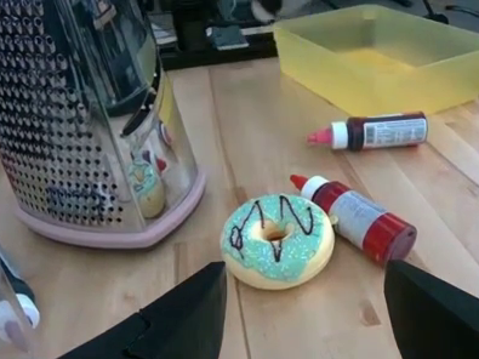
Is the pointing axis of your fingers within 2.5 centimetres of the frosted donut near (279, 240)? Yes or no?
=> No.
Is the pointing axis of your fingers within 3 centimetres of the red bottle near (359, 218)? Yes or no?
=> No.
How far does the red bottle near (359, 218) lie from the point of view of this shot? Use cm. Round it. Don't use digits.
=> Twenty-nine centimetres.
How far does the hand have to reach forward to get level with the frosted donut near (279, 240)? Use cm. Round it. Don't use digits.
=> Sixteen centimetres.
